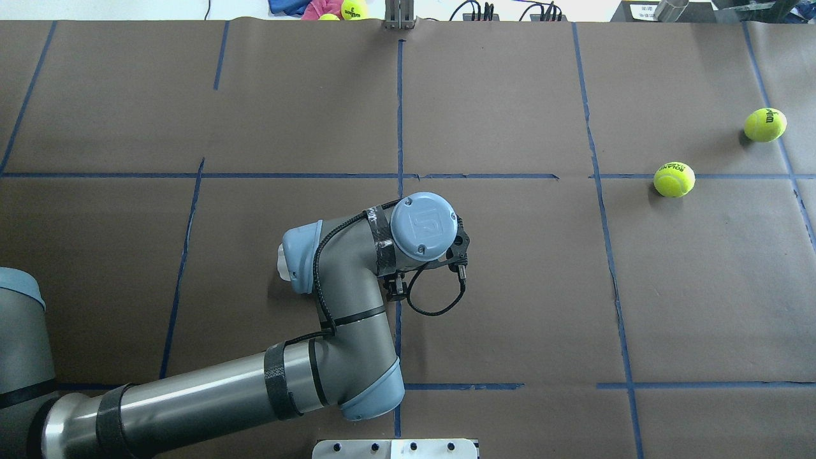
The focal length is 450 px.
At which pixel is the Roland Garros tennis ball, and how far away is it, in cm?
(672, 179), 83.6 cm
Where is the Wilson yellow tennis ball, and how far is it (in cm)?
(763, 124), 89.2 cm
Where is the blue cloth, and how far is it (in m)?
(278, 7), 1.173 m
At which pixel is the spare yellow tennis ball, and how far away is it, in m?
(351, 9), 1.118 m
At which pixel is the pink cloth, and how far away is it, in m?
(317, 8), 1.159 m
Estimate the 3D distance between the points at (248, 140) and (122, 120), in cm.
27.2
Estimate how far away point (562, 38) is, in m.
1.025
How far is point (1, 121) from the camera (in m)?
0.932
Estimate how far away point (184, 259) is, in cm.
82.7
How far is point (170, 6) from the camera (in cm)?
119.3
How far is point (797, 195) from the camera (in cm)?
88.9
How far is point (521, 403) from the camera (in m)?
0.747
